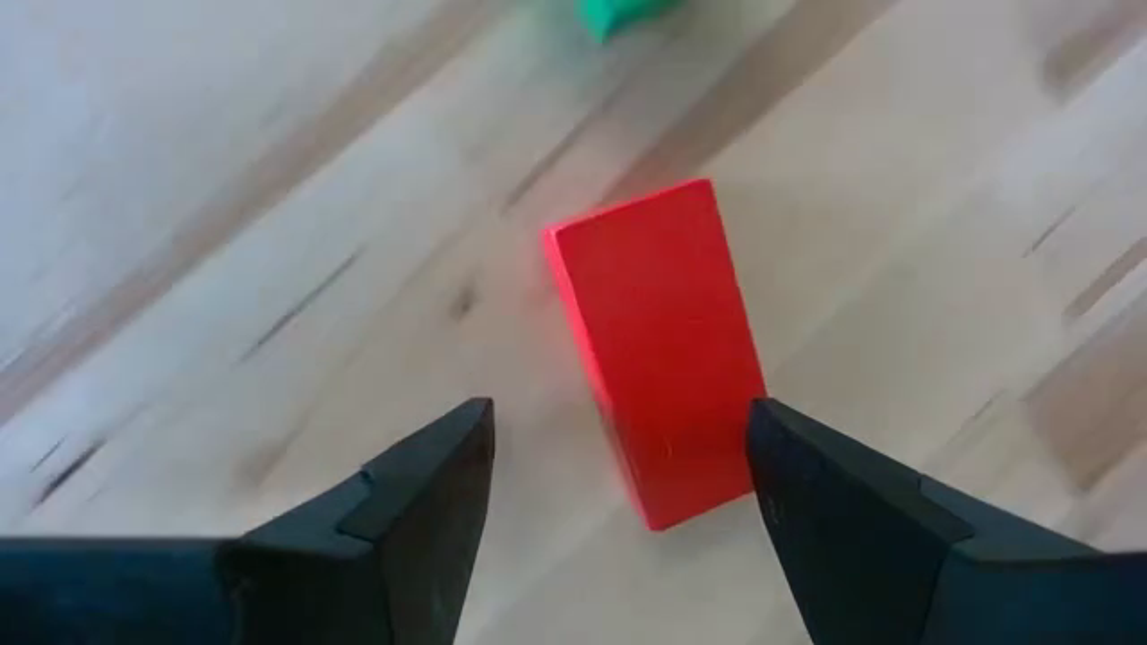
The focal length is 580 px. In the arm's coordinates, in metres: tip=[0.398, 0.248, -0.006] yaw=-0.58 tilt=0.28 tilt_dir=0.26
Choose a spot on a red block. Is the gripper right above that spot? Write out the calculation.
Red block: pixel (638, 258)
Where the gripper would land: (631, 429)
Gap right in the image ~ -0.002 m
Gap up in the image ~ 0.032 m
Image right, in the arm's axes = (cos(yaw), sin(yaw)) = (cos(-0.58), sin(-0.58)) = (0.836, -0.548)
Image up, in the arm's axes = (-sin(yaw), cos(yaw)) = (0.548, 0.836)
Move = gap right * image right + gap up * image up = -0.002 * (0.836, -0.548) + 0.032 * (0.548, 0.836) = (0.016, 0.028) m
New position = tip + move = (0.398, 0.248) + (0.016, 0.028) = (0.414, 0.276) m
Distance to move = sqrt(0.016**2 + 0.028**2) = 0.032 m
Lined up (within 0.02 m)? 0.032 >= 0.02, so no
